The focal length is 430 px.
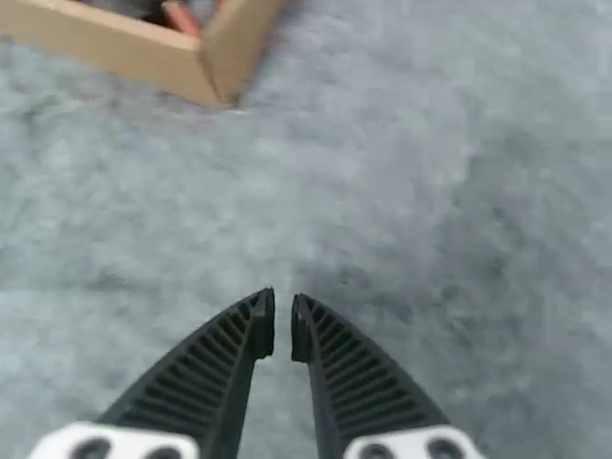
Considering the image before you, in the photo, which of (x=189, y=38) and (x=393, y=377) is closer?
(x=393, y=377)

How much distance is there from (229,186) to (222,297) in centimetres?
4.9

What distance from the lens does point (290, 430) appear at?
0.163 metres

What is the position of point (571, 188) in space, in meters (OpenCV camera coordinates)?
(0.109, -0.015, 0.177)

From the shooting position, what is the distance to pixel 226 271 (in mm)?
182

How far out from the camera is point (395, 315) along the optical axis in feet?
0.557

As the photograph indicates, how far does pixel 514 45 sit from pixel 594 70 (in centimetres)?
3.5

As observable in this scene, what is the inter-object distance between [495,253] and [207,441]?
135 mm

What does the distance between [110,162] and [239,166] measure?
0.062 metres

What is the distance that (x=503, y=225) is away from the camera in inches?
6.90

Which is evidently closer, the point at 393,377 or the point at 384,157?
the point at 393,377

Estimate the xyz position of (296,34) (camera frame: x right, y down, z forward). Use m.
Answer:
(-0.003, -0.092, 0.210)

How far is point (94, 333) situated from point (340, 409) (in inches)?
5.28

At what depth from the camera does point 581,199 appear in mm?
175

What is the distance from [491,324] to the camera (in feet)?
0.542

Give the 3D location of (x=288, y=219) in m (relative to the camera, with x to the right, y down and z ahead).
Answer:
(-0.006, -0.003, 0.185)

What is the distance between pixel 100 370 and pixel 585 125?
0.741 feet

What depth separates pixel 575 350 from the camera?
6.28 inches

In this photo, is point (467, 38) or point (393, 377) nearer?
point (393, 377)

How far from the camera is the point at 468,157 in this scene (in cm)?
18.4

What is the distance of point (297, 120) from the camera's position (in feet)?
0.648
